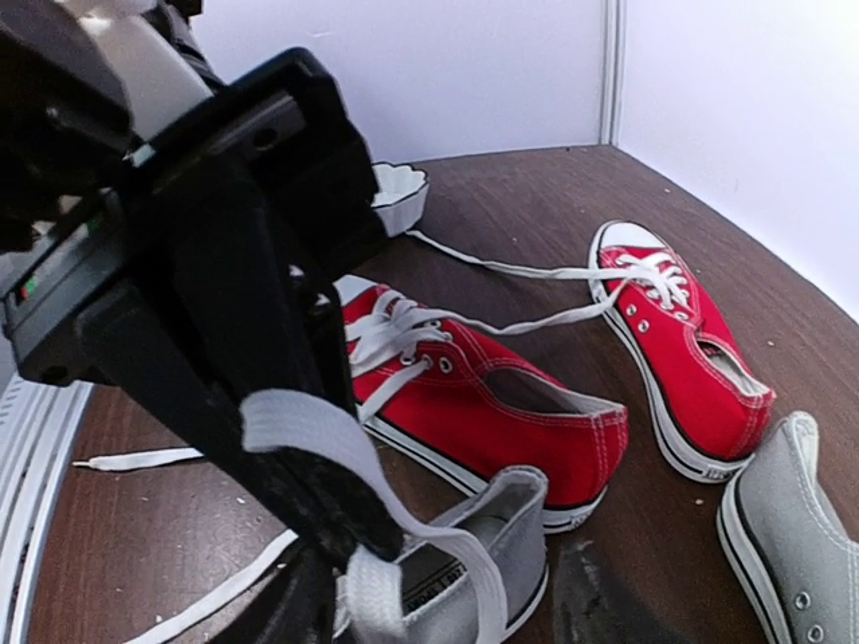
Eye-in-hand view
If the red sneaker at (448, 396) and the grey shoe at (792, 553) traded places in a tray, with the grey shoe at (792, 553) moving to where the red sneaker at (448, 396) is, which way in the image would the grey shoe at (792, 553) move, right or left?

left

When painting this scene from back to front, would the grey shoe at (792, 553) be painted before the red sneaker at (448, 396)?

no

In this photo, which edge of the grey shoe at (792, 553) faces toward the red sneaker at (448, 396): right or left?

left

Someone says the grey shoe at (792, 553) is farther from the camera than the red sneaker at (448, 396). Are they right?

no

